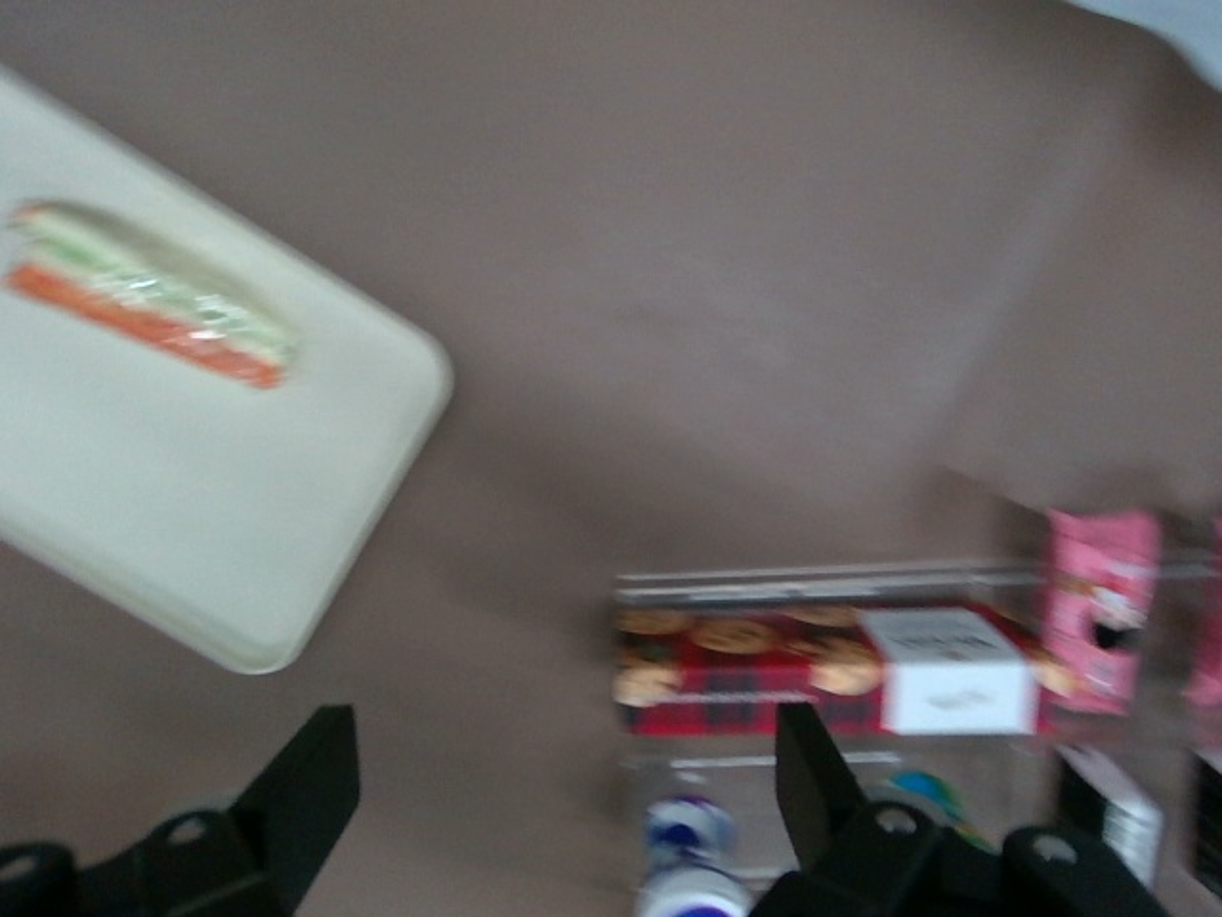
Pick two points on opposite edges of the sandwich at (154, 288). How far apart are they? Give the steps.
Real size ≈ 6.6 cm
Endpoints: (134, 339), (172, 245)
Apparent size = √((172 - 134)² + (339 - 245)²) = 101 px
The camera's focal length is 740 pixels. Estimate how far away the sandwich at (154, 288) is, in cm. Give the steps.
Distance from the camera = focal length · real size / apparent size = 740 · 6.6 / 101 = 48.4 cm
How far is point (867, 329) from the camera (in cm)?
47.4
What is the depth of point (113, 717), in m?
0.519
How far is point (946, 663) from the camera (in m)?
0.387
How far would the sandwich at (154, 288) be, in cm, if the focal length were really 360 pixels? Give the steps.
Distance from the camera = focal length · real size / apparent size = 360 · 6.6 / 101 = 23.5 cm
